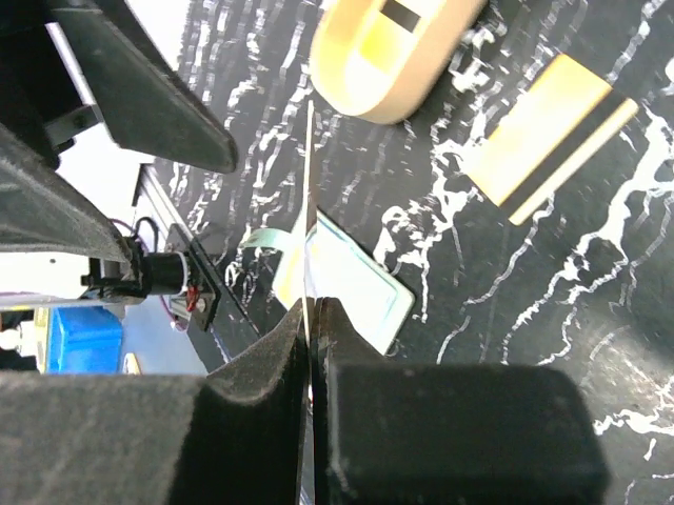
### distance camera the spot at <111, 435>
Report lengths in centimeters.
About 3.0cm.

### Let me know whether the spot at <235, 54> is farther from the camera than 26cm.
Yes.

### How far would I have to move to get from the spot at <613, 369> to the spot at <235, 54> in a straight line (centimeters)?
About 52.7cm.

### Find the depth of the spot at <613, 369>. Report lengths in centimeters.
About 21.1cm.

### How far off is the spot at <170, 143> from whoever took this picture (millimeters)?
About 173mm.

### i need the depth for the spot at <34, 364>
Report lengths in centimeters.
About 143.2cm.

